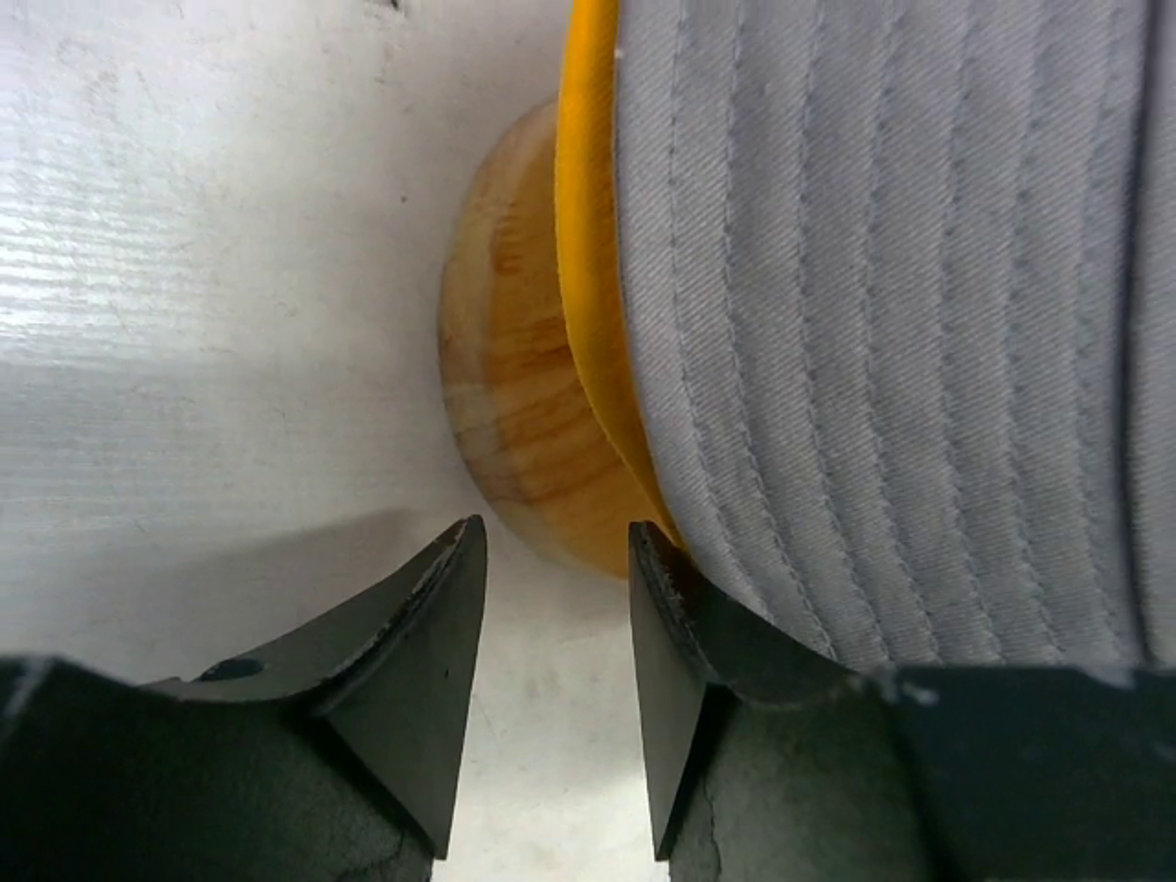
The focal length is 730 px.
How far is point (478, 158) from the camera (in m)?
0.188
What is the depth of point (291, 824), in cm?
5.8
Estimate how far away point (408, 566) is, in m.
0.114
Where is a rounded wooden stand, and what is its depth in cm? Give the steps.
Pixel: (541, 458)
Opposite edges: (479, 170), (575, 559)
Apparent size = √((575 - 479)² + (559 - 170)²) = 401 px
Real size ≈ 10.4 cm
Depth = focal length · real size / apparent size = 730 · 10.4 / 401 = 18.9 cm
